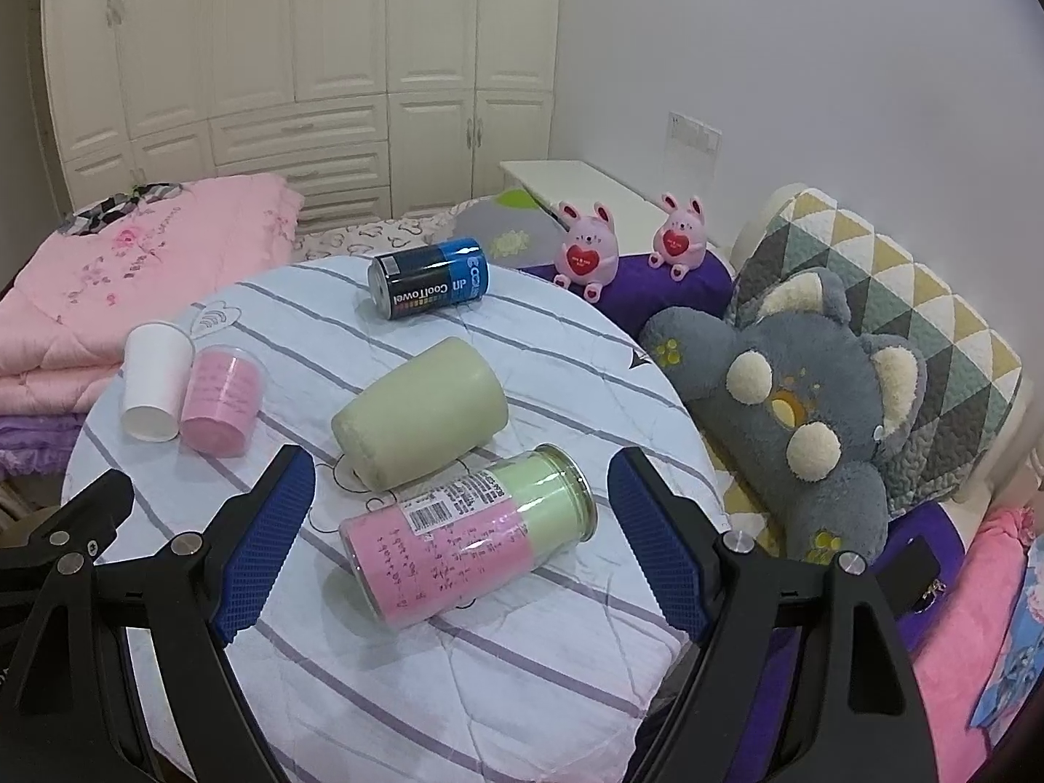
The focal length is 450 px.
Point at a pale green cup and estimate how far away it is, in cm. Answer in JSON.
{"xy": [422, 412], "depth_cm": 27.8}
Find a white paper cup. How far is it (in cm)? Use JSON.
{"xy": [156, 380], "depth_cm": 29.7}
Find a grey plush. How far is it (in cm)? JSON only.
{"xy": [802, 412], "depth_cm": 54.8}
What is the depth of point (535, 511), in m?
0.217
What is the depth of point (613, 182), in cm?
159.5
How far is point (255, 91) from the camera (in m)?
1.527
